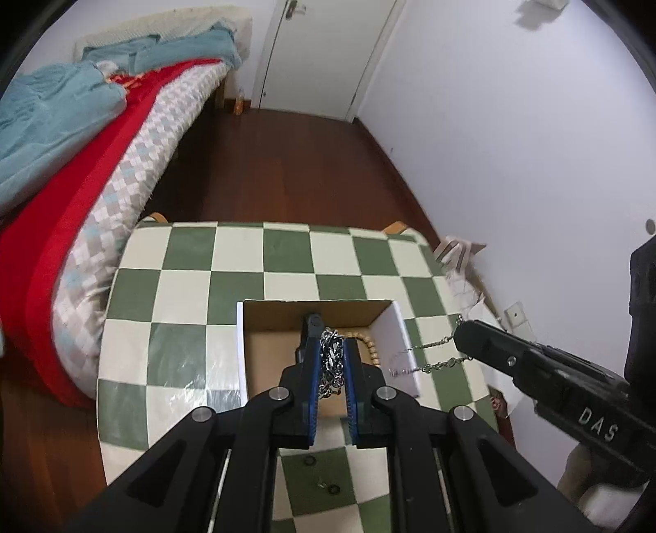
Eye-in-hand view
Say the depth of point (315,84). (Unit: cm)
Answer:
162.6
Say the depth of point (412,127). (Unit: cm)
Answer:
129.8
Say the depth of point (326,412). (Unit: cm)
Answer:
26.0
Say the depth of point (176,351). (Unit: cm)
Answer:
24.6
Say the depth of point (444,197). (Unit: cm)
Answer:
113.3
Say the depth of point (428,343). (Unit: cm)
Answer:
35.9
